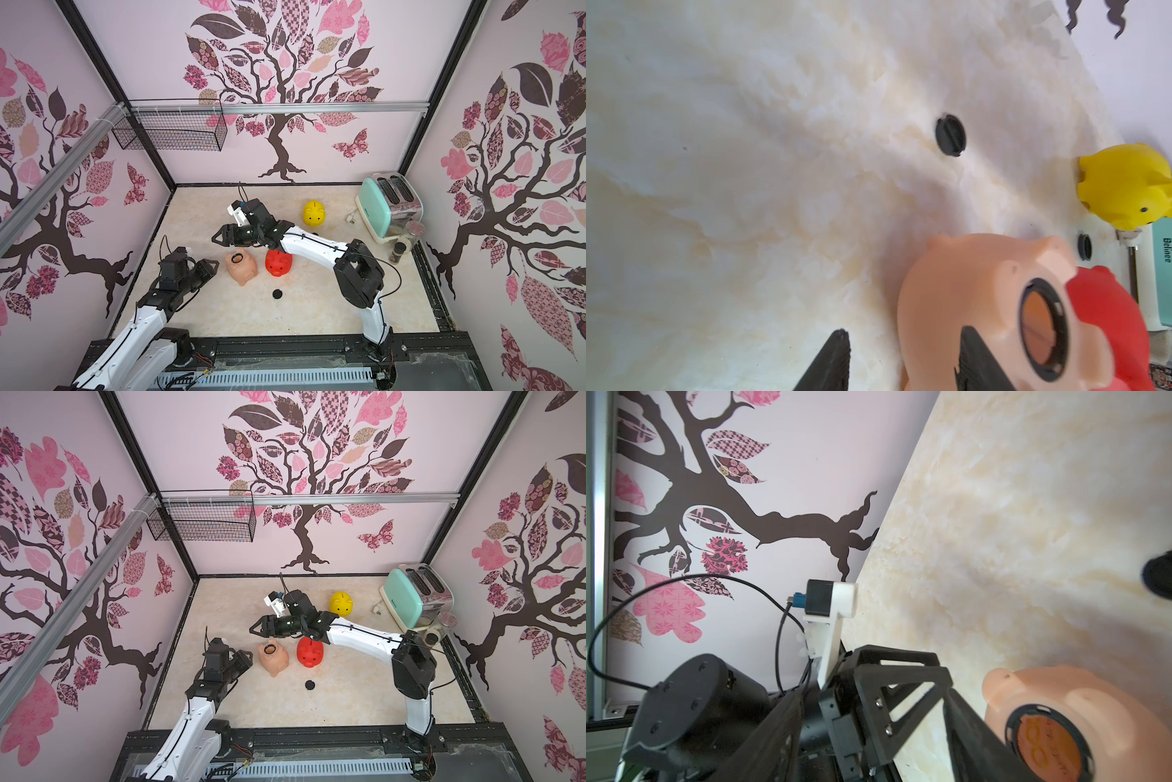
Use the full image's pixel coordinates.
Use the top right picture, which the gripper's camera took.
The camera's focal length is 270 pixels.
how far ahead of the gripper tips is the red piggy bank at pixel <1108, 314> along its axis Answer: Close to 3.4in.
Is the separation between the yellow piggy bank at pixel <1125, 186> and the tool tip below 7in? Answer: no
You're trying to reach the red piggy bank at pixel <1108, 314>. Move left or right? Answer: Right, that's it.
